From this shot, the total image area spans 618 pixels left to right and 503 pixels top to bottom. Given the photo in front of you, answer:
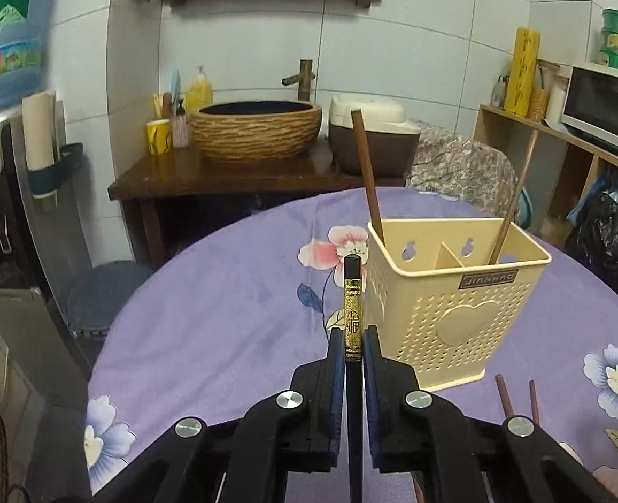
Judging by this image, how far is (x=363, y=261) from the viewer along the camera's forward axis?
1.547 feet

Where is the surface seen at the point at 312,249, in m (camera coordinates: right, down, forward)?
(0.005, -0.003, 0.489)

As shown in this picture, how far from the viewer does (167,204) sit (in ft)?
2.900

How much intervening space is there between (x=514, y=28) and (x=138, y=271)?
1.693 metres

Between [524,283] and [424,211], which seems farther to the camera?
[424,211]

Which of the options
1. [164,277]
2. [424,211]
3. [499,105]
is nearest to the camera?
[164,277]

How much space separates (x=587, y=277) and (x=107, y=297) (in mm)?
1098

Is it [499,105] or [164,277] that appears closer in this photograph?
[164,277]

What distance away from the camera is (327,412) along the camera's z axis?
0.241 ft

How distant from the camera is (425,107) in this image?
45.72 inches

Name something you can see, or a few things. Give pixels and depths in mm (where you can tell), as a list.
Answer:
- black chopstick (352, 316)
- counter (224, 322): 360 mm
- cream holder (455, 305): 216 mm

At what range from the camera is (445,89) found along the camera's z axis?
1.122 m

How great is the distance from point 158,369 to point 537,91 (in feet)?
4.504

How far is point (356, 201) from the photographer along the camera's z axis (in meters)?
0.598

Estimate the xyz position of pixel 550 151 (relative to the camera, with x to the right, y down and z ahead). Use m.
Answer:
(0.921, -0.396, 0.974)

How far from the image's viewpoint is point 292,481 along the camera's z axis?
21.3 centimetres

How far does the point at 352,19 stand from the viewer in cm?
96.1

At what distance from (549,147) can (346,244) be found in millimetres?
1057
